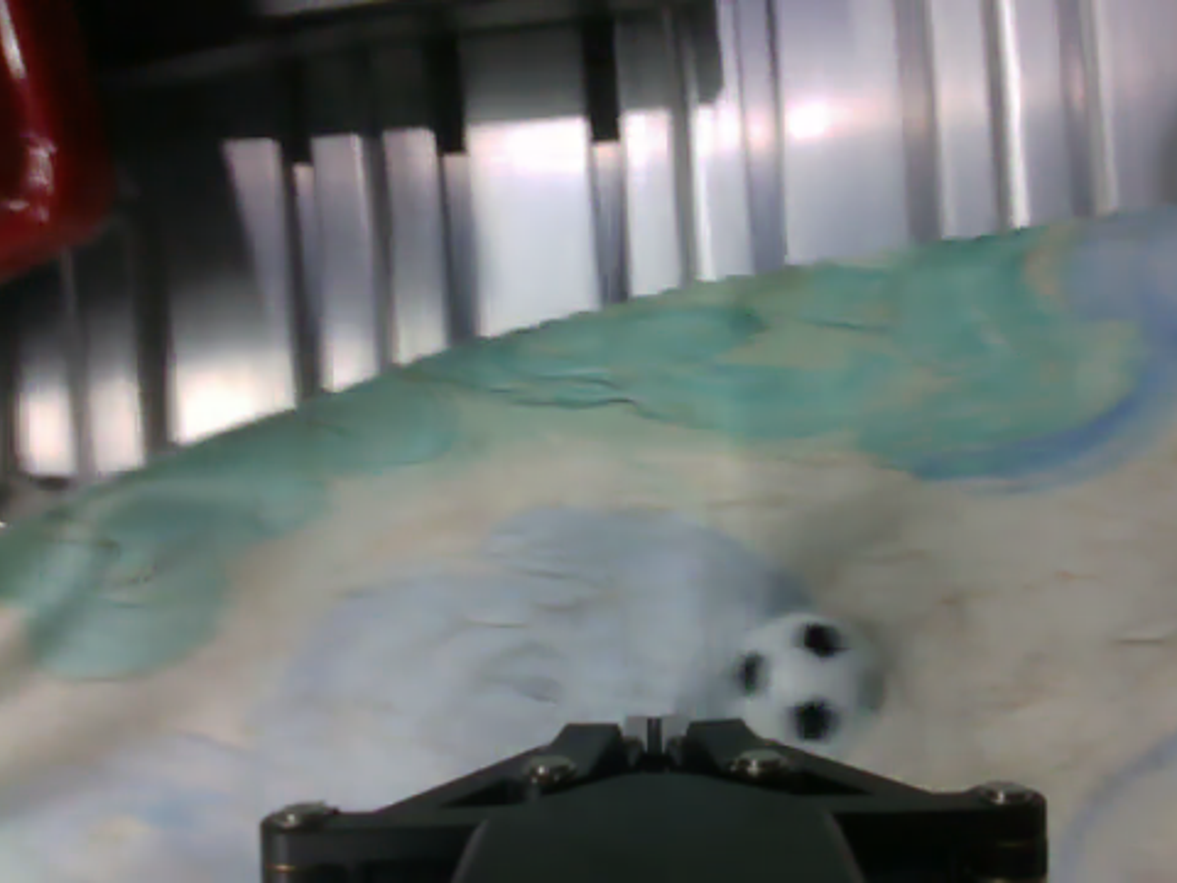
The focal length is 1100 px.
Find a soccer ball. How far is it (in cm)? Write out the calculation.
Location: (805, 675)
Opposite edges: (735, 657), (879, 705)
Size in the image = √((879 − 735)² + (705 − 657)²) = 152 px
True size ≈ 3.8 cm
Depth = focal length × true size / size in the image = 1100 × 3.8 / 152 = 27.5 cm
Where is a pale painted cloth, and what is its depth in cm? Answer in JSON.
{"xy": [1062, 445], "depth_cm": 27.4}
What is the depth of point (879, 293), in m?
0.275
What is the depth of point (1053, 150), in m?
0.275
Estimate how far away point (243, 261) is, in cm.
28.2
